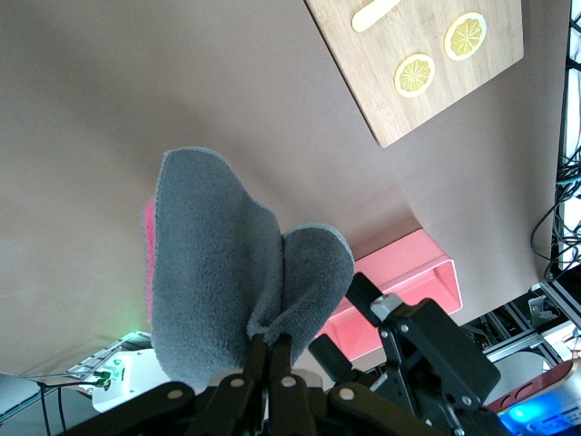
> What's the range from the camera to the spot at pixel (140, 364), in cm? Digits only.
74
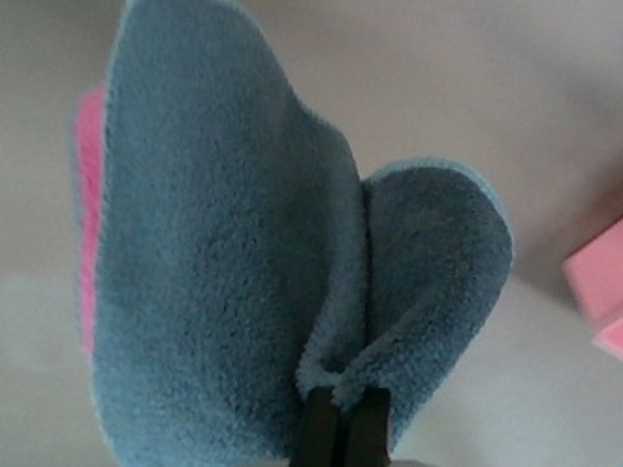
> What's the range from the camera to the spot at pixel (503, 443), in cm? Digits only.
113
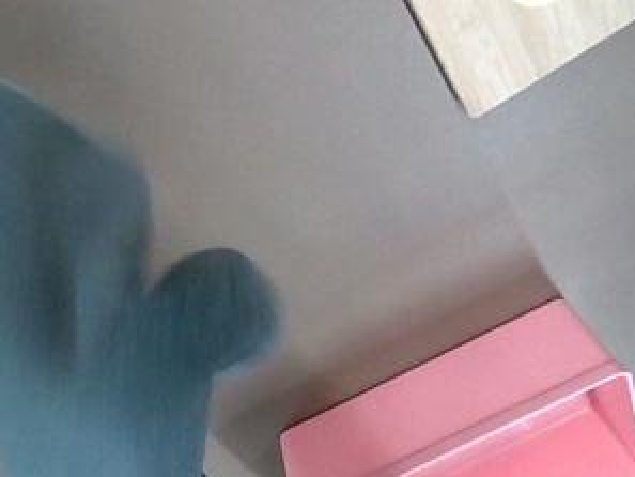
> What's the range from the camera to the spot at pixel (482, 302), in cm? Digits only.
77
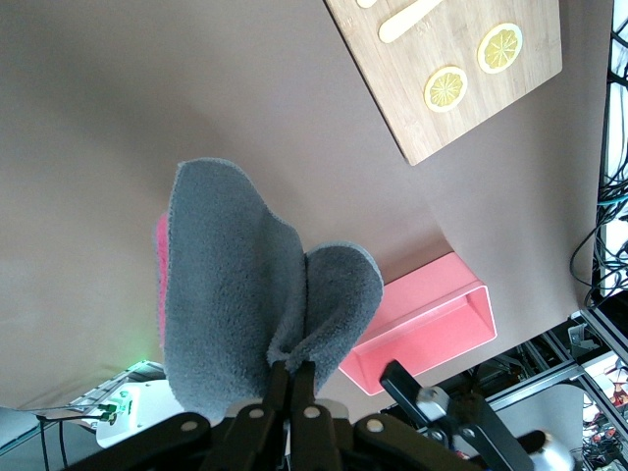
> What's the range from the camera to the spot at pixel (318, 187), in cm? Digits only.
58
